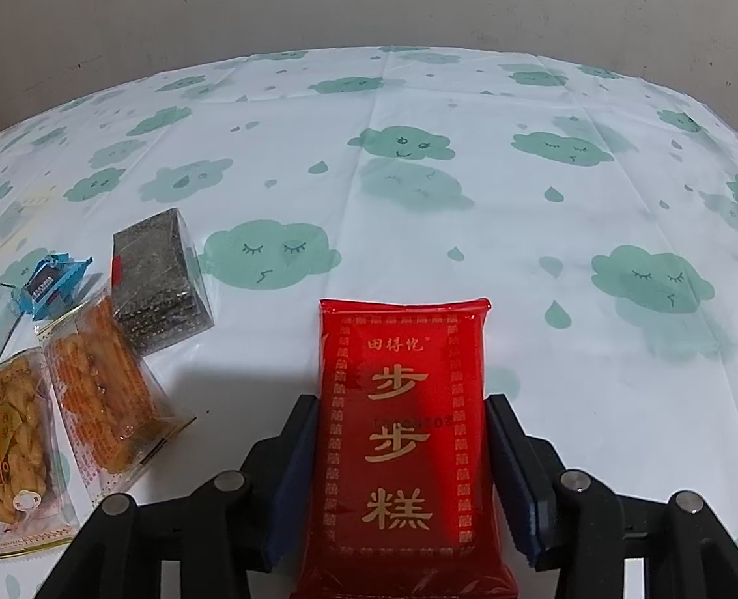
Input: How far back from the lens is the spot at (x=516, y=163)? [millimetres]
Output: 217 mm.
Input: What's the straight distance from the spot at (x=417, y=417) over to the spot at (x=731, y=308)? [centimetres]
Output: 17.1 cm.
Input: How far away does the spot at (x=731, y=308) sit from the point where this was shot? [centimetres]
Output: 13.8 cm.
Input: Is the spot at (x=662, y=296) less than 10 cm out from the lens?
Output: No.
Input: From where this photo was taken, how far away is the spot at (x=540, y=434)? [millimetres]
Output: 117 mm.
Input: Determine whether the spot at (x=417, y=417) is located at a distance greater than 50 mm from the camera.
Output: Yes.
